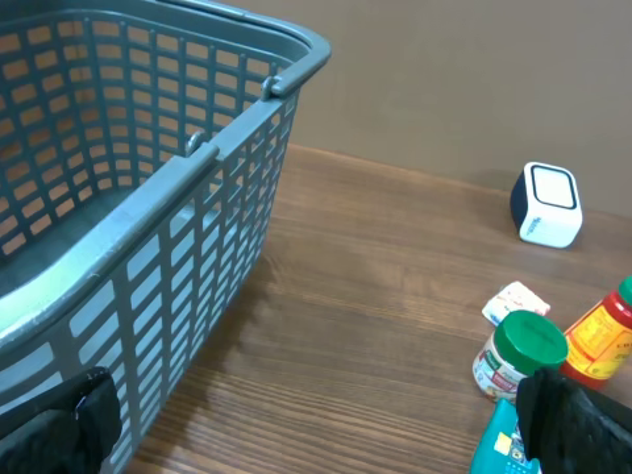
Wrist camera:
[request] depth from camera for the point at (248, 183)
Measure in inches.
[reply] 13.3
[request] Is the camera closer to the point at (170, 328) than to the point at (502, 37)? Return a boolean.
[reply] true
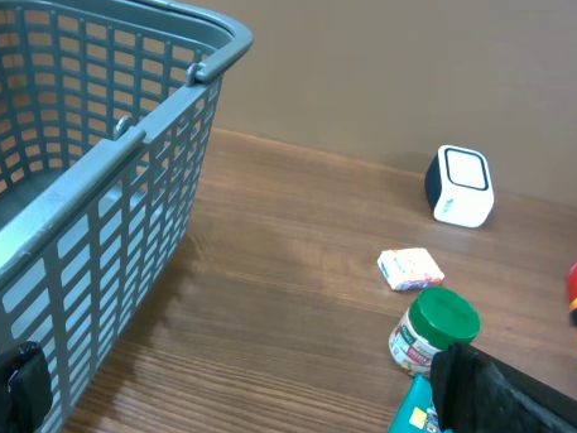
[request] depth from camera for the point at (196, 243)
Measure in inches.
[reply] 21.6
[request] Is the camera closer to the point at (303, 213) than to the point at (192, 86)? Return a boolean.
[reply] false
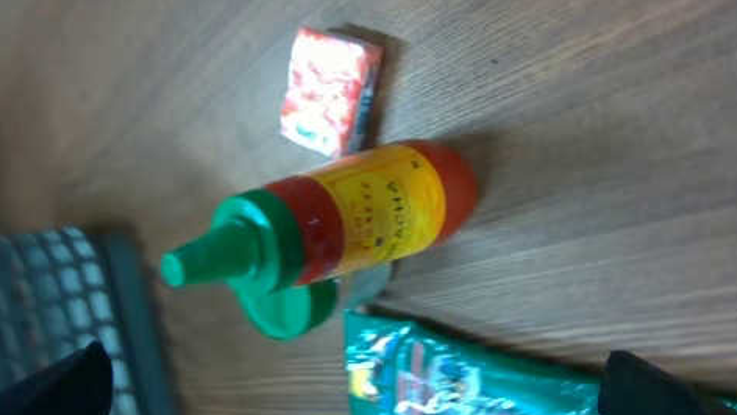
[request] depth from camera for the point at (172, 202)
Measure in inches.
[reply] 19.2
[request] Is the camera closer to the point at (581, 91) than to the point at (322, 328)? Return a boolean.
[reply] true
